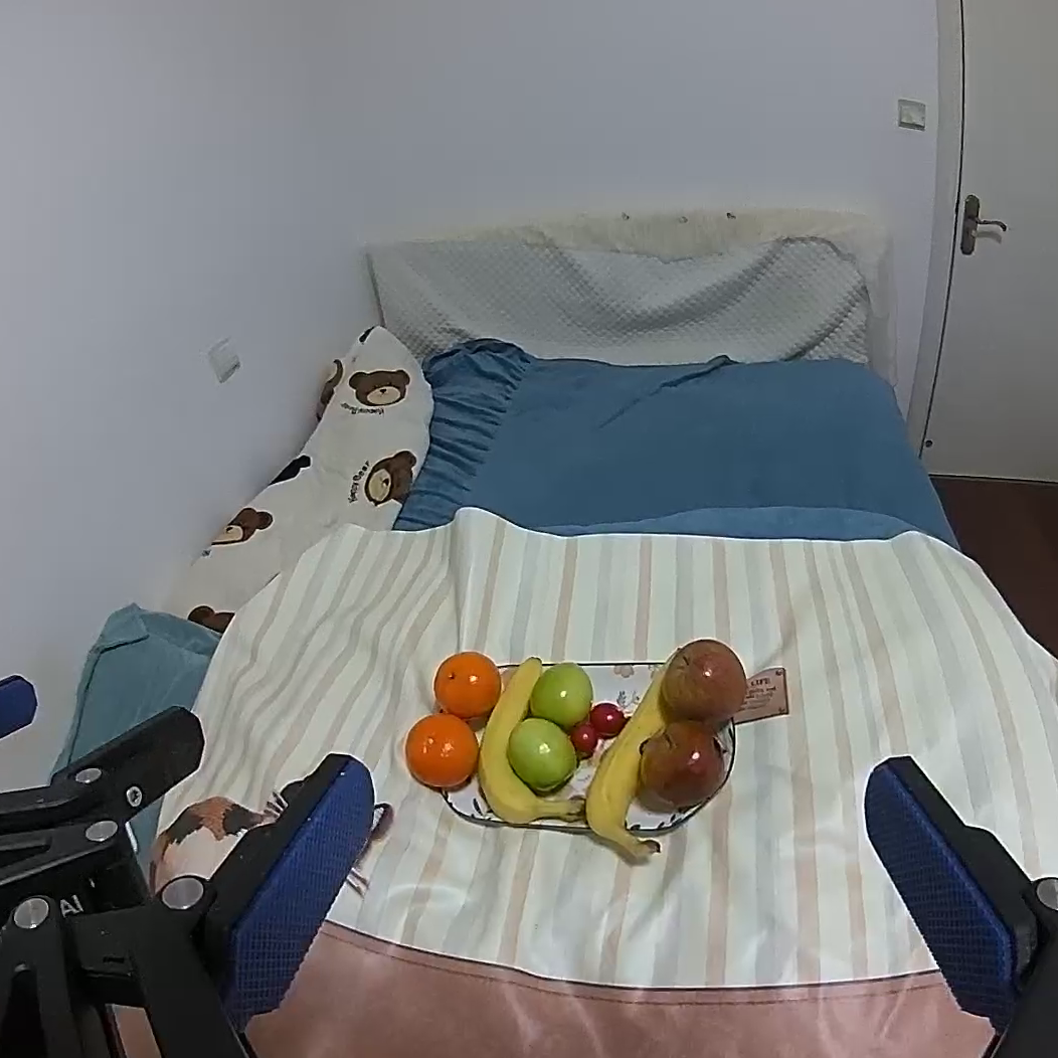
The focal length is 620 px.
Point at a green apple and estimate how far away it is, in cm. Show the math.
Location: (540, 748)
Edges: (515, 728), (567, 780)
Apparent span = √((567 − 515)² + (780 − 728)²) = 74 px
True span ≈ 6.2 cm
Distance = focal length × true span ÷ apparent span = 620 × 6.2 ÷ 74 = 51.9 cm
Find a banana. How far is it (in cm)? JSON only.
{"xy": [507, 794], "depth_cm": 49.5}
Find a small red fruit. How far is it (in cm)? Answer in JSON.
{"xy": [607, 717], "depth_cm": 54.4}
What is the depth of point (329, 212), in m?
1.43
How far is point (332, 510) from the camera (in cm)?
129.6
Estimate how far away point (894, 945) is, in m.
0.36
